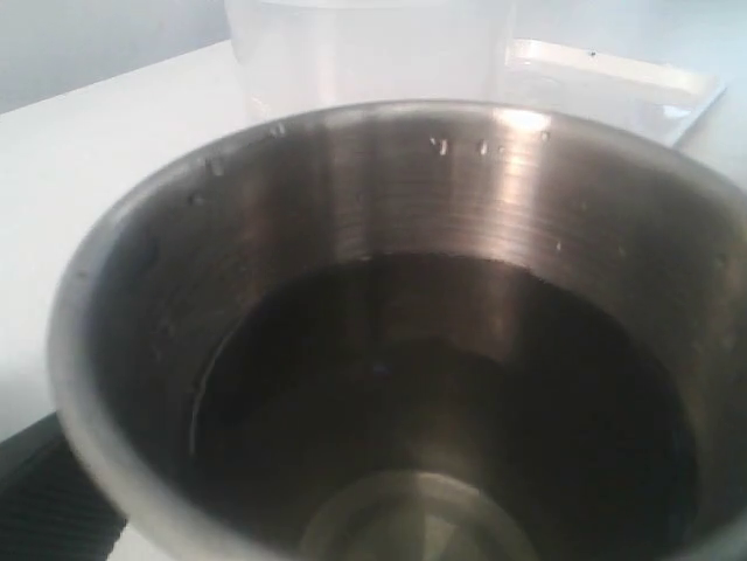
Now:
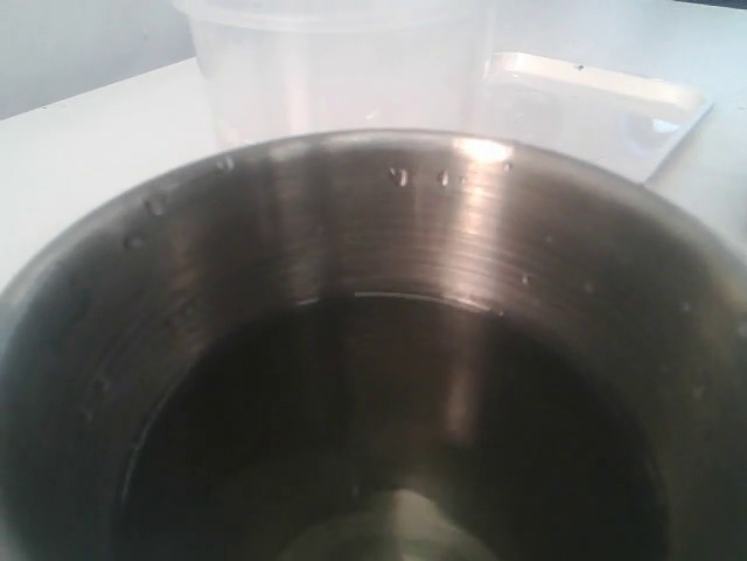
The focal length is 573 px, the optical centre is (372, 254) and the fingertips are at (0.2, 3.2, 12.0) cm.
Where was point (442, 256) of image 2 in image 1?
[478, 224]
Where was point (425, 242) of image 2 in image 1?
[462, 210]
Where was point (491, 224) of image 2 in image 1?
[528, 193]
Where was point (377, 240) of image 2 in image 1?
[416, 207]
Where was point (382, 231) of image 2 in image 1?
[421, 199]
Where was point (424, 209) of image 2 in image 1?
[462, 178]
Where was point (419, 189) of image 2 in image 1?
[458, 159]
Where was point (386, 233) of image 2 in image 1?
[425, 200]
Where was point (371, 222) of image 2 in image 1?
[412, 190]
